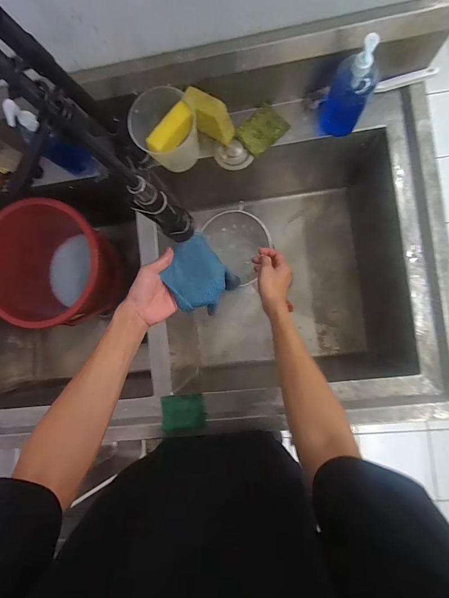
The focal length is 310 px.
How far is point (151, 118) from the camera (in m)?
0.56
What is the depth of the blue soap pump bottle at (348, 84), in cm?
54.0
